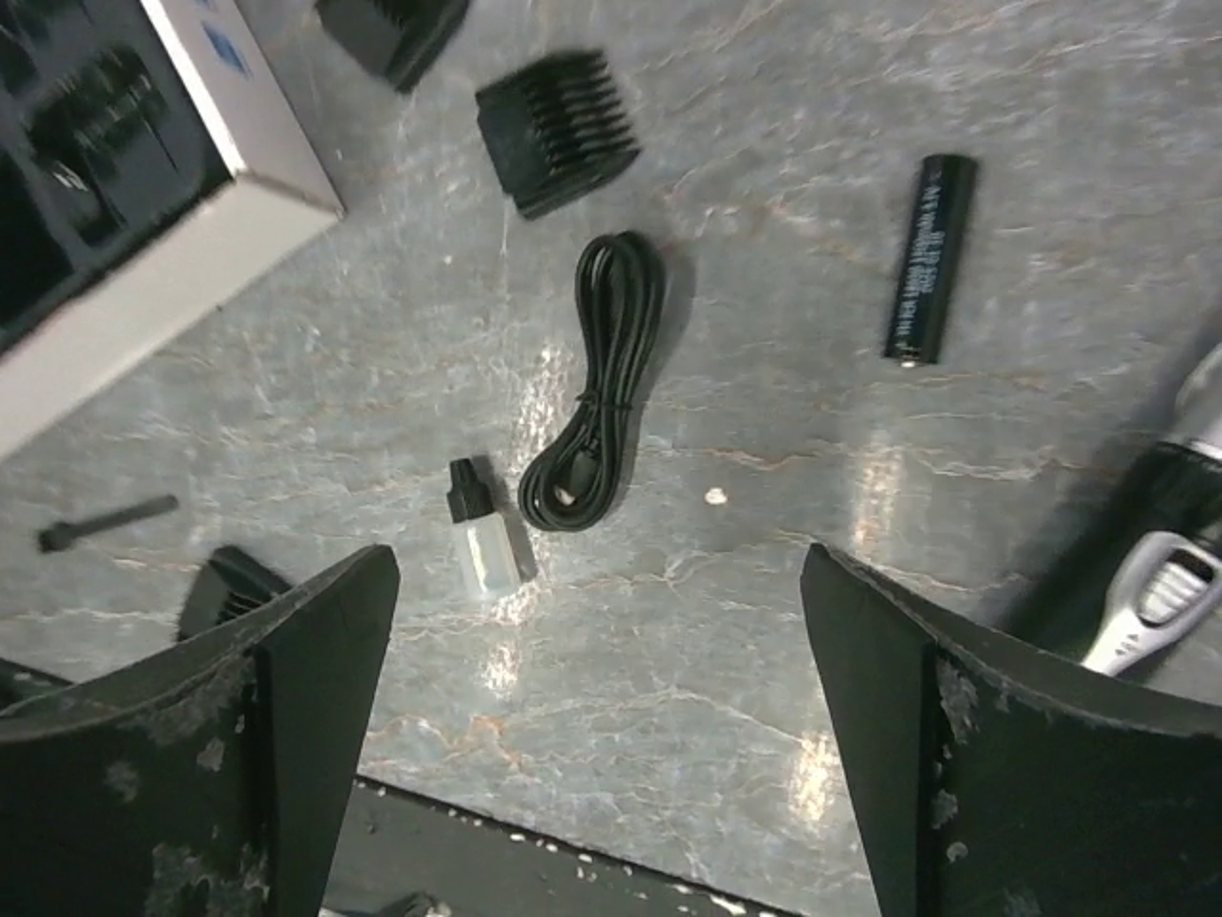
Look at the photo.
Of the two sideways gaps around the black moulded plastic tray at 107,153, is the gap to the left border the smaller one?
Options: yes | no

yes

Relative to the black moulded plastic tray at 107,153, is steering to the left a move away from or toward it?
Options: toward | away from

toward

